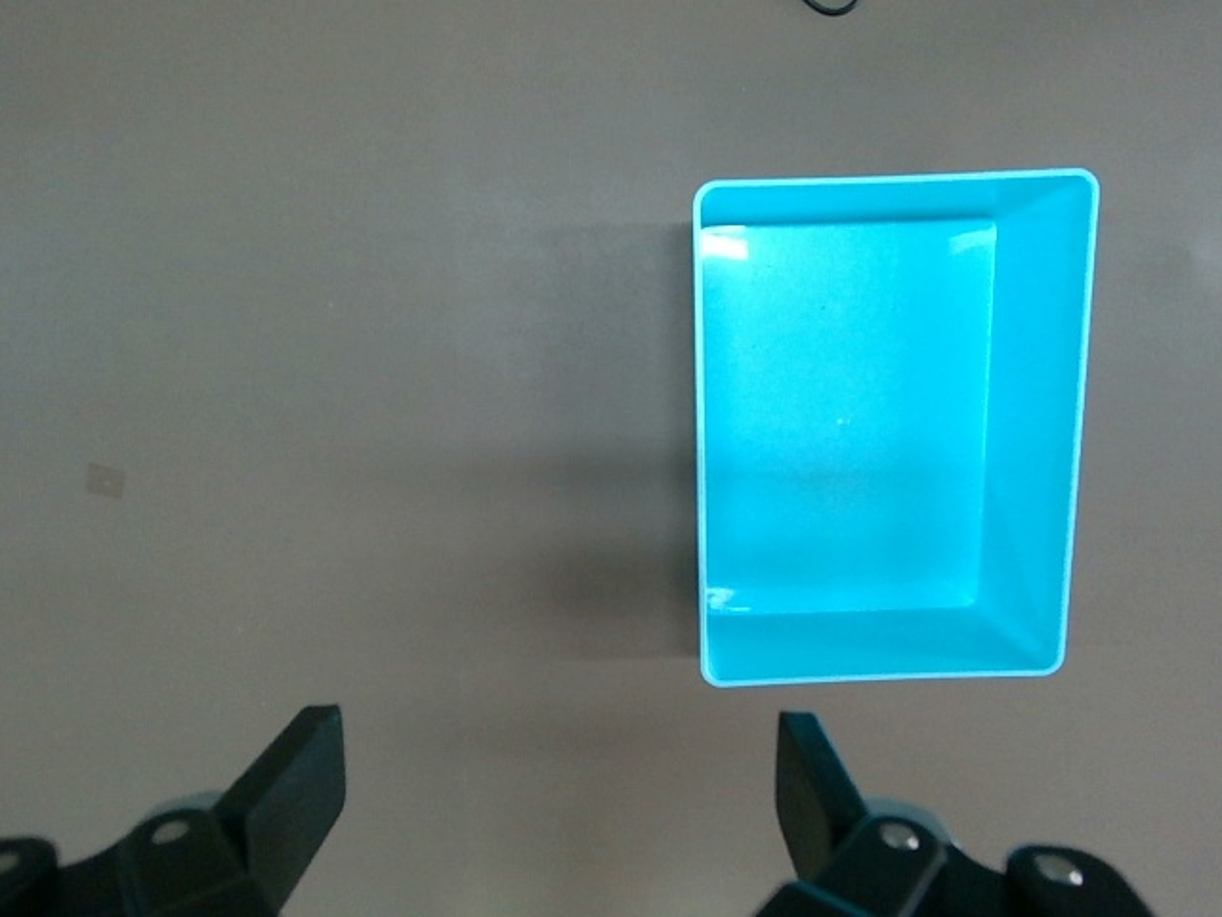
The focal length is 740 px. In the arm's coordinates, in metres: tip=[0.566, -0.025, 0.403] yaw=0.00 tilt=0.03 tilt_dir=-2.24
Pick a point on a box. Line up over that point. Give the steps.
Box: at (1041, 421)
Going straight down, the gripper lands at: (604, 468)
Error right in the picture ~ 0.290 m
Error up in the picture ~ 0.038 m
Picture right, in the arm's axes = (cos(yaw), sin(yaw)) = (cos(0.00), sin(0.00)) = (1.000, 0.000)
Picture up, in the arm's axes = (-sin(yaw), cos(yaw)) = (0.000, 1.000)
Move = error right * picture right + error up * picture up = 0.290 * (1.000, 0.000) + 0.038 * (0.000, 1.000) = (0.290, 0.038) m
Target = tip + move = (0.566, -0.025) + (0.290, 0.038) = (0.856, 0.013) m
Length of the move = sqrt(0.290**2 + 0.038**2) = 0.292 m
Already lined up (within 0.02 m)? 0.292 >= 0.02, so no
